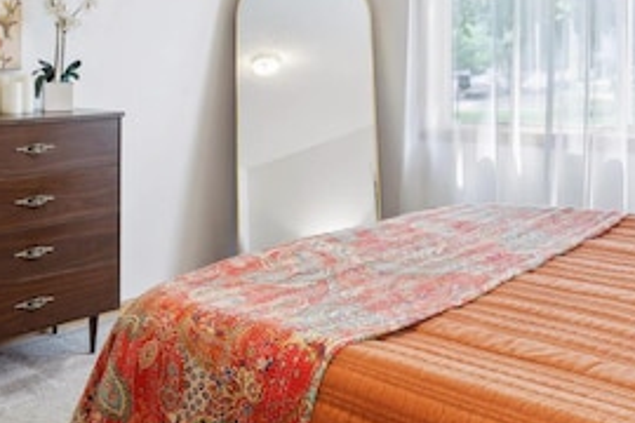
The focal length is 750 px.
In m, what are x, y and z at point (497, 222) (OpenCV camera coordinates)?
(0.58, 0.02, 2.57)

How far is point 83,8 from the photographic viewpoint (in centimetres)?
335

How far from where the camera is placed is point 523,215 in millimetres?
2708

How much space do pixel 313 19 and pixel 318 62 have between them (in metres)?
0.25

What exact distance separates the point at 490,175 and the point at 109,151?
1.91 m

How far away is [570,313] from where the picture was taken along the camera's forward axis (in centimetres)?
166

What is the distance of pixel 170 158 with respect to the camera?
394 centimetres

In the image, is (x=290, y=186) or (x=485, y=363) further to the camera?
(x=290, y=186)

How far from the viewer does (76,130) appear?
9.77 feet

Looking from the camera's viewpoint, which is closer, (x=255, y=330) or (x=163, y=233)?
(x=255, y=330)

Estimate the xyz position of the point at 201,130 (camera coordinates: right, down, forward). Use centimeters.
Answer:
(-65, -45, 408)

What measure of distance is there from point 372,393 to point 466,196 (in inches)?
111

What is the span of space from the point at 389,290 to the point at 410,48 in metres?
2.55

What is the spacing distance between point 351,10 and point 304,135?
2.48 ft

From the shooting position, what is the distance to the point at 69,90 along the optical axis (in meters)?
3.24

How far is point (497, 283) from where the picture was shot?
1.86 meters

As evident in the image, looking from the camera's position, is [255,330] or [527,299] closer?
[255,330]

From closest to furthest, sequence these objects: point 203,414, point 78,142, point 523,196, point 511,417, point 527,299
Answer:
point 511,417
point 203,414
point 527,299
point 78,142
point 523,196

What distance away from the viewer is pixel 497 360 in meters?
1.38

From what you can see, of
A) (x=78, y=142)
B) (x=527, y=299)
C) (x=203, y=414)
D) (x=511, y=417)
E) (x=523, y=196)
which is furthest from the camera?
(x=523, y=196)

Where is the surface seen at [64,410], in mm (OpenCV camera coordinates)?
(-915, 705, 2740)

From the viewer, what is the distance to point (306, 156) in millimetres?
4135

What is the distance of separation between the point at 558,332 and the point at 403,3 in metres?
2.91
